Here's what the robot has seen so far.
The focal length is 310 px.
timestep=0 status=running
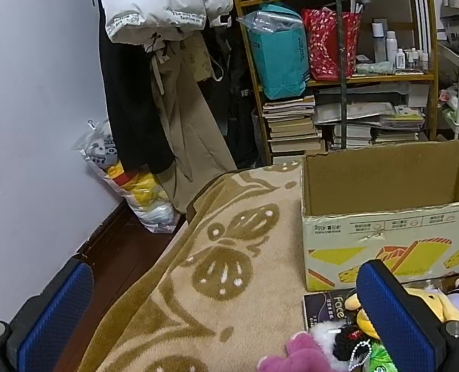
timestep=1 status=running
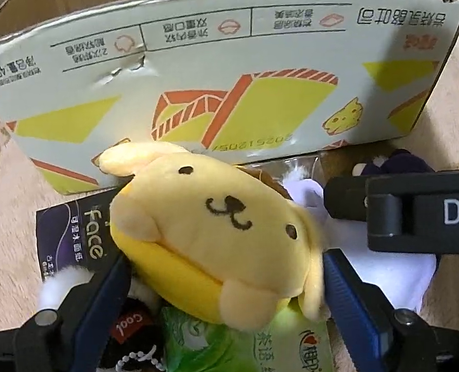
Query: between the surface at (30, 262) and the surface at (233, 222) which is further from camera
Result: I'd go with the surface at (30, 262).
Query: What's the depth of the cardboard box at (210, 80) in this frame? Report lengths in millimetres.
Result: Around 128 millimeters.
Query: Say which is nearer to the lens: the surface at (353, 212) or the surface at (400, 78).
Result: The surface at (353, 212) is in front.
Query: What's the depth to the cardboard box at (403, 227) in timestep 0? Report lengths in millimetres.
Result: I'd say 275 millimeters.
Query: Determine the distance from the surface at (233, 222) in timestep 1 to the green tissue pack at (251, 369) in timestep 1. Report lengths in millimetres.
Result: The distance is about 64 millimeters.
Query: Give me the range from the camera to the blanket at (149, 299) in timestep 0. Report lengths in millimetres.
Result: Approximately 413 millimeters.
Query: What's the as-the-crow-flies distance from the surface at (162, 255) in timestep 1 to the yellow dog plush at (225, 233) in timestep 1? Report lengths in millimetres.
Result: It comes to 24 millimeters.
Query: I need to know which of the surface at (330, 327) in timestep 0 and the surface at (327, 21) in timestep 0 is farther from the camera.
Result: The surface at (327, 21) in timestep 0, by depth.
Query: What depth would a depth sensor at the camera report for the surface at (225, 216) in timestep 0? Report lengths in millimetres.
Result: 541 millimeters.
